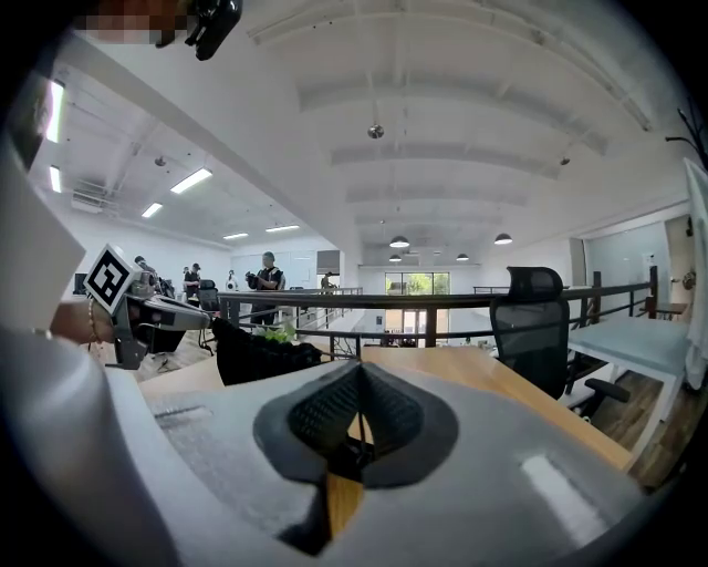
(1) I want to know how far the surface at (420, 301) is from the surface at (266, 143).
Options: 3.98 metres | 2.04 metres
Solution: 2.04 metres
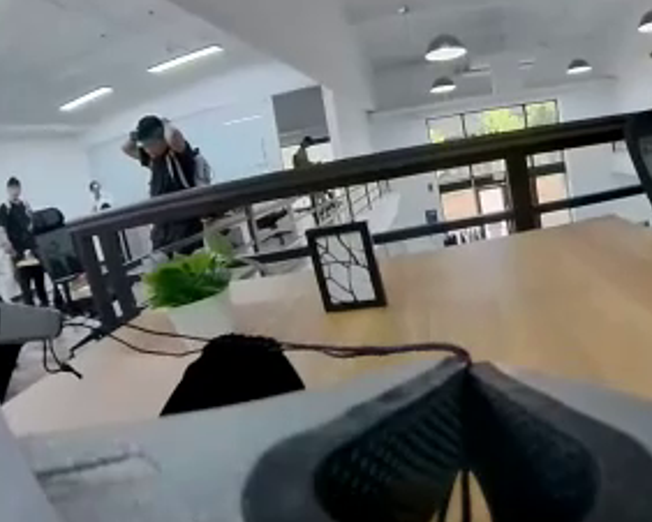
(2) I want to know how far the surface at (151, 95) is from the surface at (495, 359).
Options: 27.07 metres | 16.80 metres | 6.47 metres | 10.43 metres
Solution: 6.47 metres
